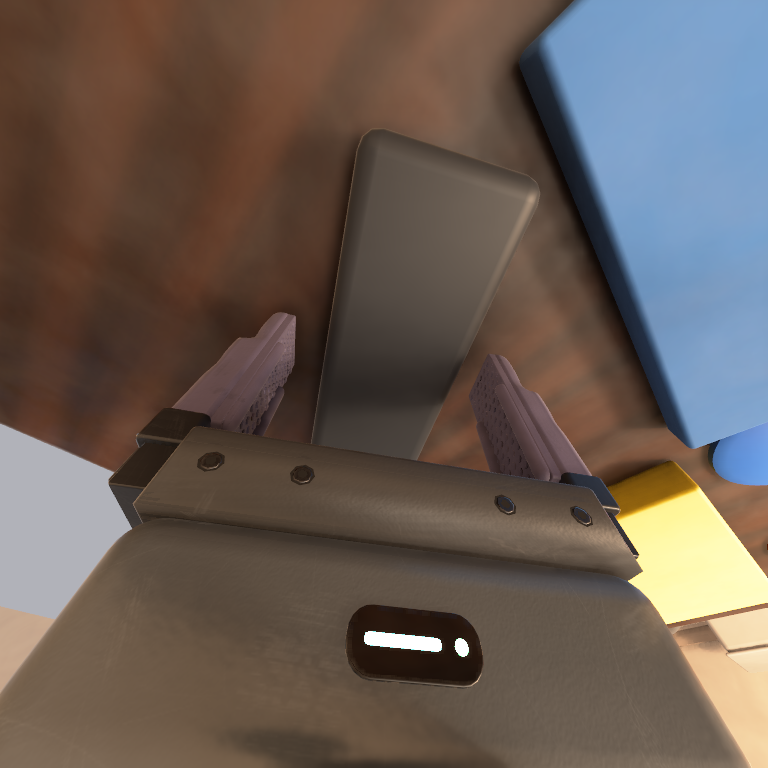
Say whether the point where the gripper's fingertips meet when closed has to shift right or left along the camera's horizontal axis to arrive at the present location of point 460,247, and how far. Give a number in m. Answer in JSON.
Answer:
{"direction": "right", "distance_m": 0.027}

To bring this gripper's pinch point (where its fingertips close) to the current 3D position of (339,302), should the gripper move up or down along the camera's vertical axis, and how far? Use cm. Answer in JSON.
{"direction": "up", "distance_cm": 2.3}

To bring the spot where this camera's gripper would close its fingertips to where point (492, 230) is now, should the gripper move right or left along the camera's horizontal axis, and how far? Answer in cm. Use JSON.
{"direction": "right", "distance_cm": 3.8}

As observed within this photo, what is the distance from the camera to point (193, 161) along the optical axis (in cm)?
12.1

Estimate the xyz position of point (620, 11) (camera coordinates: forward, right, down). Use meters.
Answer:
(0.082, 0.065, -0.103)

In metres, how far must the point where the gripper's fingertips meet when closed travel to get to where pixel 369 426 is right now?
0.043

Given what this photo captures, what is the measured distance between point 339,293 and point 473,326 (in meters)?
0.062

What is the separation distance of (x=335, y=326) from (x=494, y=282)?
7.2 centimetres

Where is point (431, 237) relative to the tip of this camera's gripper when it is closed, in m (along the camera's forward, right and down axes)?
(-0.039, 0.016, -0.043)

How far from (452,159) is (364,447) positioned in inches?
5.70

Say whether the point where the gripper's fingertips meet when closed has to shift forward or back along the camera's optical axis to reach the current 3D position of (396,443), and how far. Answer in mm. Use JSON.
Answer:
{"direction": "forward", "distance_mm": 26}

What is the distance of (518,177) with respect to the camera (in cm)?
10.5

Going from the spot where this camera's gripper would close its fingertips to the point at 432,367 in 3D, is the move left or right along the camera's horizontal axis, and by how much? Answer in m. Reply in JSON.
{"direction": "right", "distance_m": 0.021}

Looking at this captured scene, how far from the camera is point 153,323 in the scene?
0.162m

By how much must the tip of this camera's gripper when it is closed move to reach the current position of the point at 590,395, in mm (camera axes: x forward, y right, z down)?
(29, 123, 20)

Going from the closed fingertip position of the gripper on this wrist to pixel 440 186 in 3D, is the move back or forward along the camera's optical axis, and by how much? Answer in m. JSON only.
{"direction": "back", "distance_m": 0.048}

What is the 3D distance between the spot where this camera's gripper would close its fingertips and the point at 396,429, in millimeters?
44

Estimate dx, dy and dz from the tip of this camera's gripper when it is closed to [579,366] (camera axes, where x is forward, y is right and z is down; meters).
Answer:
(0.018, 0.109, 0.003)

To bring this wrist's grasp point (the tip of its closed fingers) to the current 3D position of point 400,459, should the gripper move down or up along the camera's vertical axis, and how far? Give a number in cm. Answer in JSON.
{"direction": "down", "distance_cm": 3.0}

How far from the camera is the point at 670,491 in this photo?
0.201 m
